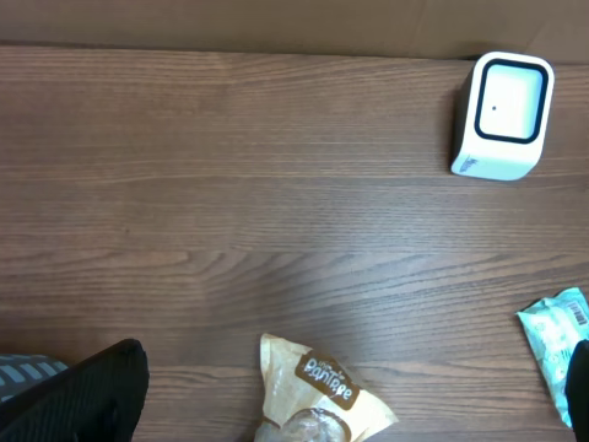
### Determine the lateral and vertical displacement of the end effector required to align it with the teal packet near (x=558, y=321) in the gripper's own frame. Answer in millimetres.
right: 225 mm, down: 213 mm

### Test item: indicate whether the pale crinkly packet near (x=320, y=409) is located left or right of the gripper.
left

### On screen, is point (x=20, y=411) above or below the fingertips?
below

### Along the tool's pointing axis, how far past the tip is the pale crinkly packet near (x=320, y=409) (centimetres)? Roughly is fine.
about 19 cm

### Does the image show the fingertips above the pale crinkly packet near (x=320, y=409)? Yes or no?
yes

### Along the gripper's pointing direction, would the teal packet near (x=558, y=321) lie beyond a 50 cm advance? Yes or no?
no

